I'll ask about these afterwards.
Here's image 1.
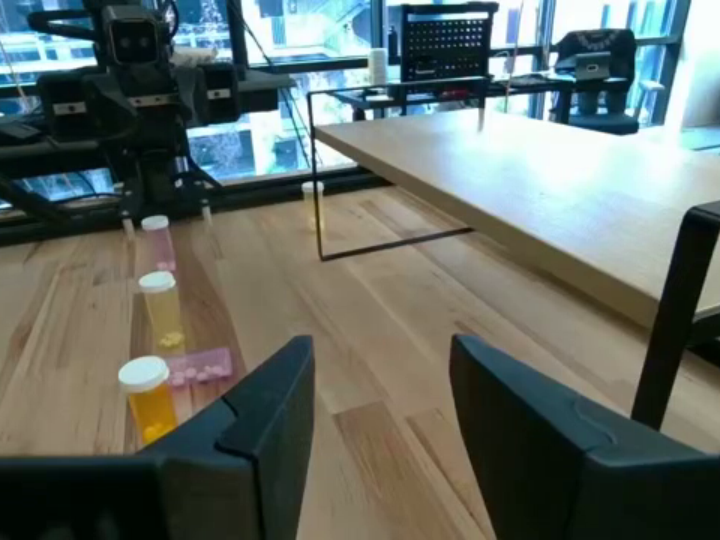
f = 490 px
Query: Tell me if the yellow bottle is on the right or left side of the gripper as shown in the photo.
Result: left
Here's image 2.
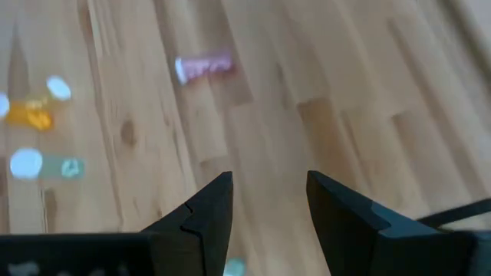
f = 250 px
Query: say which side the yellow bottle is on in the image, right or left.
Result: left
